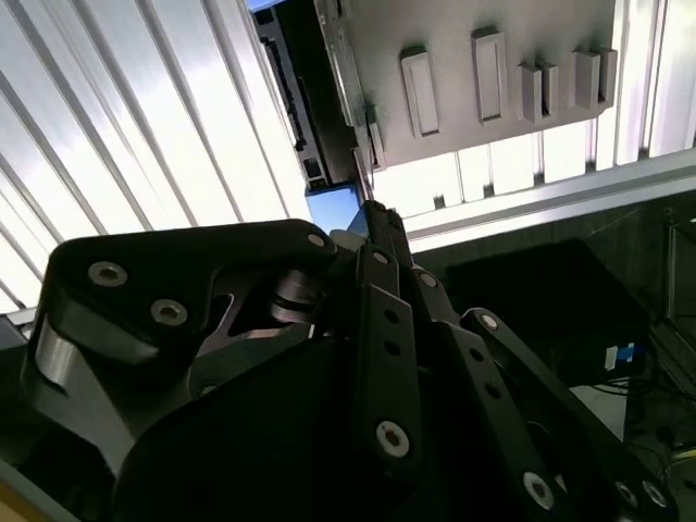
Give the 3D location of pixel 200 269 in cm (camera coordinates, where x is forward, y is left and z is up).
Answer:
(8.6, 2.9, -0.2)

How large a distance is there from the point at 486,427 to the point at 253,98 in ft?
0.94

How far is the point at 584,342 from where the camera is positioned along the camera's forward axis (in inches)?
40.11

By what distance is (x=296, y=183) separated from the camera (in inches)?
13.37

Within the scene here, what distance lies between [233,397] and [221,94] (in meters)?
0.28

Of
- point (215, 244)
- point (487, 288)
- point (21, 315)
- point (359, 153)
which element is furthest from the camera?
point (487, 288)

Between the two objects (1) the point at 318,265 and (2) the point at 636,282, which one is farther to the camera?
(2) the point at 636,282

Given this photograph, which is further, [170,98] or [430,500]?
[170,98]

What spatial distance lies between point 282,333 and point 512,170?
28.2 cm

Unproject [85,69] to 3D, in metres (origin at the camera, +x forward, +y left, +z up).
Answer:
(0.291, 0.179, 0.130)

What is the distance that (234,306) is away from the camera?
100 mm

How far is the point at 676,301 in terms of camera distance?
120.8 cm

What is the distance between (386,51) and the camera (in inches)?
11.03

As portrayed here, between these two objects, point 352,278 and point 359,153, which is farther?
point 359,153

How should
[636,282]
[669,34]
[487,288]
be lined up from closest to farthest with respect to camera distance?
1. [669,34]
2. [487,288]
3. [636,282]

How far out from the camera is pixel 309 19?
14.0 cm

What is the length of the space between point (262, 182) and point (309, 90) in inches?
7.60

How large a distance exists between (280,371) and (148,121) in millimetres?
295

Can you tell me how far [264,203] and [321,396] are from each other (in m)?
0.29

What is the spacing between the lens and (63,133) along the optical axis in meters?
0.32

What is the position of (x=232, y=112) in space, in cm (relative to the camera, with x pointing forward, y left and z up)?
(30.9, 8.3, 10.5)

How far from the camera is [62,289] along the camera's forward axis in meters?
0.07

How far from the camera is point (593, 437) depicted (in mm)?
89
